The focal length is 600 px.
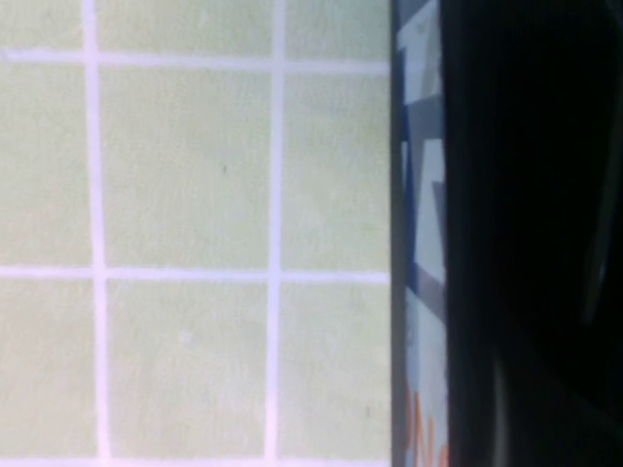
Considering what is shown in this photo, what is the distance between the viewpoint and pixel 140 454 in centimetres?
14.6

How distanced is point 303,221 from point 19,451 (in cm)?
8.8

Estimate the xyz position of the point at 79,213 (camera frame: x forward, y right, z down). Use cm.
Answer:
(13.6, -5.2, -0.5)

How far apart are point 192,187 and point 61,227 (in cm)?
3.1

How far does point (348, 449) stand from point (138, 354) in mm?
56

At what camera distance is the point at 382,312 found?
5.60 inches

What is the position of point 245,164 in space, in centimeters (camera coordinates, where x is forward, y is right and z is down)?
(13.6, -1.5, -1.6)

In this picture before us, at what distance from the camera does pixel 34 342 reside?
0.140 meters

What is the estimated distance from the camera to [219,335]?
14.2cm

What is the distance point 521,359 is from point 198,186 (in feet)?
0.255

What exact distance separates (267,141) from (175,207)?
26 mm

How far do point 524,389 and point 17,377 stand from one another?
11.4 cm

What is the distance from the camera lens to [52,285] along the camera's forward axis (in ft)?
0.453

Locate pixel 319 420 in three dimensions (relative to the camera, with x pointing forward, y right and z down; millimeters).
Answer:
(146, 2, 46)

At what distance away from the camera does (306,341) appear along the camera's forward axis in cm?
14.3

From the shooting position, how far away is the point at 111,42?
13.1cm

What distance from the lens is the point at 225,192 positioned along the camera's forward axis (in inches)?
5.37

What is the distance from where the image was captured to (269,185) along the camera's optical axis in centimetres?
13.7
